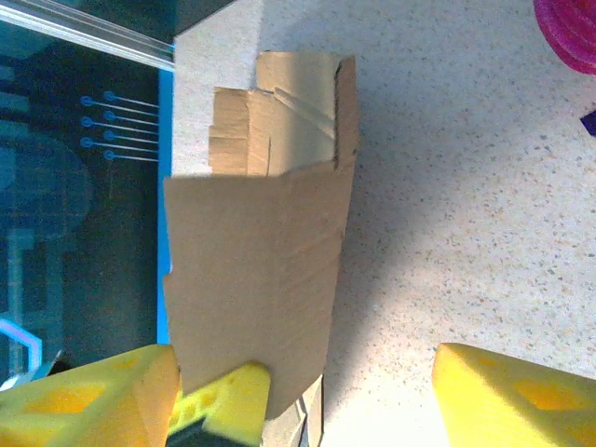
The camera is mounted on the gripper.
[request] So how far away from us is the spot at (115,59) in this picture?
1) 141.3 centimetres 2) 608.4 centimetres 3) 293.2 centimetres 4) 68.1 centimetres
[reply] 4
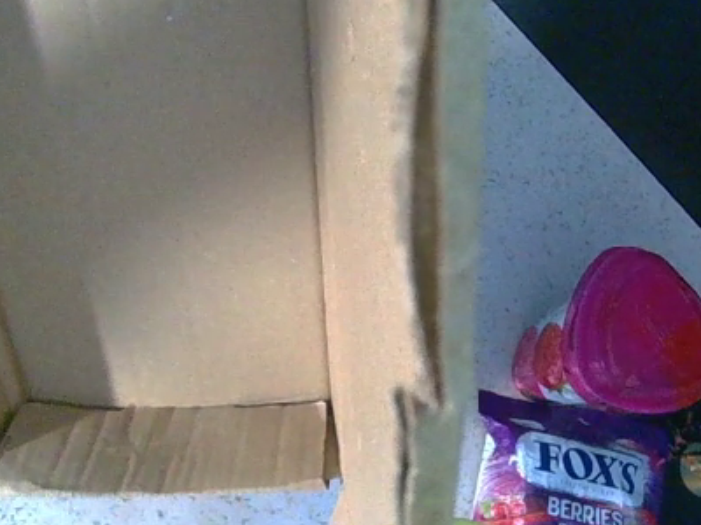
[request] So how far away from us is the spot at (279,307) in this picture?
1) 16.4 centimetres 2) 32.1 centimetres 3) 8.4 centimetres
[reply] 2
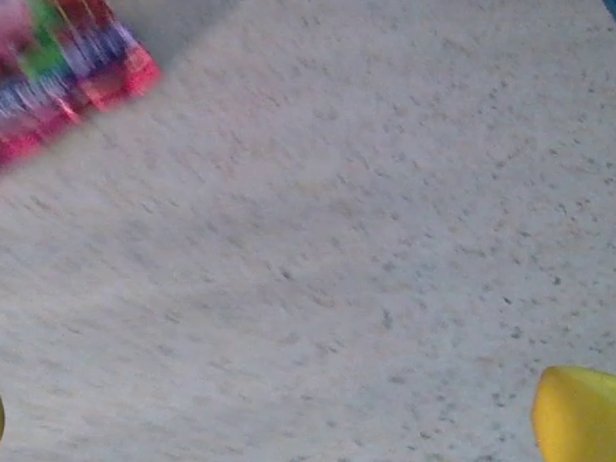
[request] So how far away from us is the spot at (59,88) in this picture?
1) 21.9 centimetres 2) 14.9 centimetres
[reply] 1
